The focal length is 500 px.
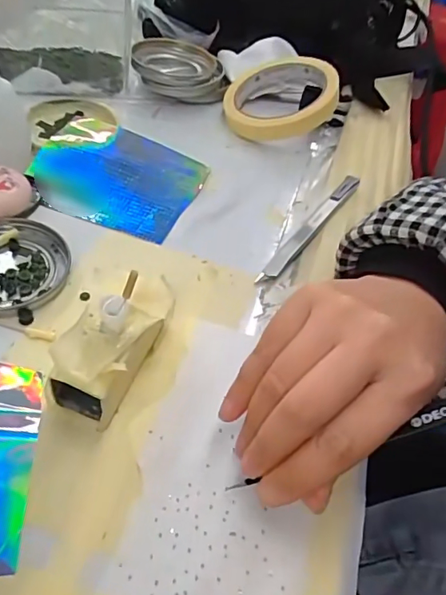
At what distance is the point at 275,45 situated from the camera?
52.0 centimetres

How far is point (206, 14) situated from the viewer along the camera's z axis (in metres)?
0.685

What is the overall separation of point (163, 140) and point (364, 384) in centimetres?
28.7

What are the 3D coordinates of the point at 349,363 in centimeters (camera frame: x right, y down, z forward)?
(5.0, 2.7, 20.7)

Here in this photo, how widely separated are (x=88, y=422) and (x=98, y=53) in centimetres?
40.9

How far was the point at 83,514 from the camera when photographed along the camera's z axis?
0.716 ft

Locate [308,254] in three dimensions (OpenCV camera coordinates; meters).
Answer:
(0.057, -0.029, 0.356)

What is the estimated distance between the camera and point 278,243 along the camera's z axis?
0.366 meters

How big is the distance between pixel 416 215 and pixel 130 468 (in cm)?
19.6

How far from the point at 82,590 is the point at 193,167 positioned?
30.9cm

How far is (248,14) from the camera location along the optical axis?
680 millimetres

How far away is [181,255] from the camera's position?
0.339 metres

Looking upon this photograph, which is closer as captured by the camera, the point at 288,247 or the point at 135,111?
the point at 288,247

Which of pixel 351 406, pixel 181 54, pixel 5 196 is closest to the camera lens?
pixel 351 406

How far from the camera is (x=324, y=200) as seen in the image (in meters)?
0.399

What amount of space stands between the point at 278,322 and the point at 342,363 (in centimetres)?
3.8

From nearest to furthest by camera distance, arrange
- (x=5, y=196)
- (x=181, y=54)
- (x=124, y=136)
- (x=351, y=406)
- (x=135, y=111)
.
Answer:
(x=351, y=406)
(x=5, y=196)
(x=124, y=136)
(x=135, y=111)
(x=181, y=54)

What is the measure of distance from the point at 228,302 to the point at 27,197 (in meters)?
0.157

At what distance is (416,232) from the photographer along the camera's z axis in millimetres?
270

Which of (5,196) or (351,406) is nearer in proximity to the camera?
(351,406)

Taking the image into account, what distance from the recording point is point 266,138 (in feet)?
1.456

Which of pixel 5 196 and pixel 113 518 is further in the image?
pixel 5 196

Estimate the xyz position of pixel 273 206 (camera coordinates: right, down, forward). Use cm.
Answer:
(3.8, -7.0, 39.8)
